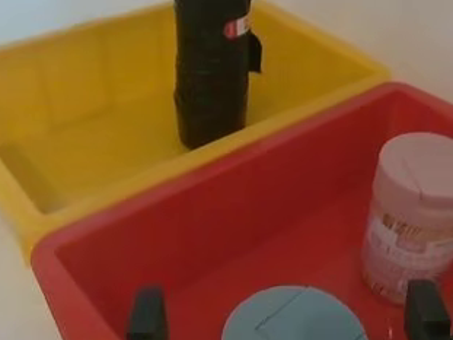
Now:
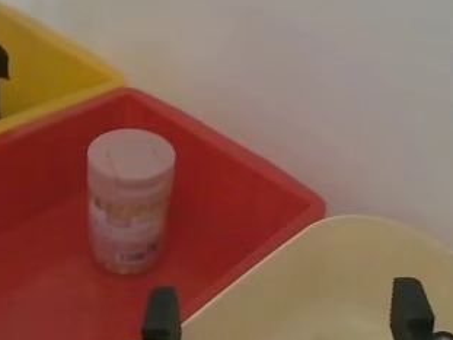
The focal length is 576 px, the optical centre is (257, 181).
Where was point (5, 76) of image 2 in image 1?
[257, 70]
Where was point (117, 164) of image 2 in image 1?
[418, 177]
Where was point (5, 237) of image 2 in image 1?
[261, 249]
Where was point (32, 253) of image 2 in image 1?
[292, 270]
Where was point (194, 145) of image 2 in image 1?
out of view
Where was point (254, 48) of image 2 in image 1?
out of view
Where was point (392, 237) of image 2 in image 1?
out of view
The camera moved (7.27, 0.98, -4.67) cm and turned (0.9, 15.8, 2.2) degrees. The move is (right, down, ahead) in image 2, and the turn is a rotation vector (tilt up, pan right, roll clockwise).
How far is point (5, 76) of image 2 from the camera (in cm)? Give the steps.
Match in image 1: (257, 70)
Lens distortion: small
With the camera's turn undone = (257, 70) rotated by (-0.9, -15.8, -2.2) degrees = (90, 78)
Parallax in x = 90 - 5 = 85 px
Pixels from centre = 90 - 257 = -167 px
Depth = (focal length * move right - pixels from centre * move ahead) / parallax = (576 * 7.27 - (-167) * (-4.67)) / 85 = (4187.52 - 779.89) / 85 = 3407.63 / 85 = 40.1 cm
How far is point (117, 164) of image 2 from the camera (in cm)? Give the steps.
Match in image 1: (418, 177)
Lens distortion: small
With the camera's turn undone = (418, 177) rotated by (-0.9, -15.8, -2.2) degrees = (255, 183)
Parallax in x = 255 - 117 = 138 px
Pixels from centre = 255 - 257 = -2 px
Depth = (focal length * move right - pixels from centre * move ahead) / parallax = (576 * 7.27 - (-2) * (-4.67)) / 138 = (4187.52 - 9.34) / 138 = 4178.18 / 138 = 30.3 cm
